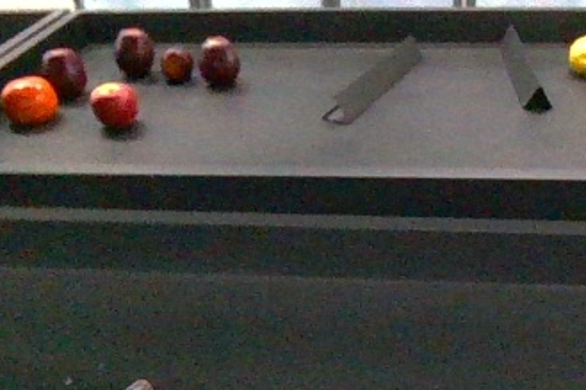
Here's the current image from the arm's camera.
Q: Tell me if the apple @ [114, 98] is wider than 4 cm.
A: Yes
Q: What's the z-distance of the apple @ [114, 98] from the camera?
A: Roughly 112.5 cm from the viewpoint.
